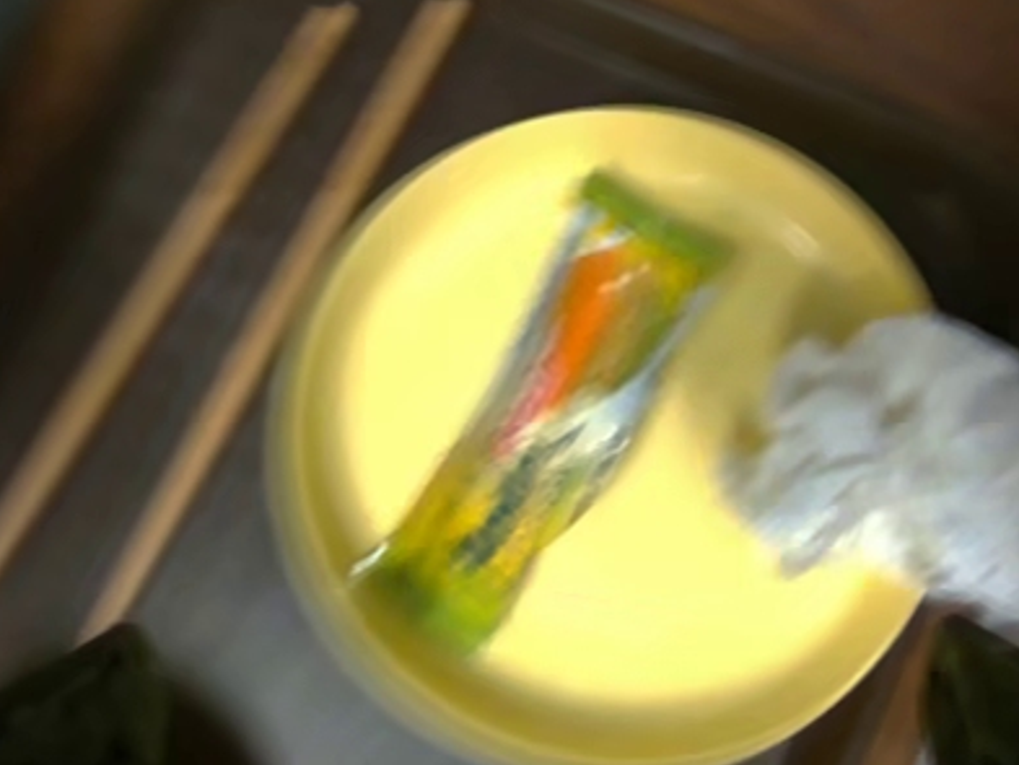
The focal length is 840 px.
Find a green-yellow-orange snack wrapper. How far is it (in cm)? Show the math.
Pixel: (527, 468)
Edge pixels: (422, 628), (665, 215)
Span in the image = sqrt((665 - 422)^2 + (628 - 215)^2) = 479 px
True span: about 14.1 cm
Distance from the camera = focal length * true span / span in the image = 840 * 14.1 / 479 = 24.7 cm
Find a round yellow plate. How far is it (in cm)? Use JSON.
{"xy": [667, 659], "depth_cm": 23.8}
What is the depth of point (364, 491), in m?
0.250
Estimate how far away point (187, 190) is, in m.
0.277
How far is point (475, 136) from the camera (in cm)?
26.8
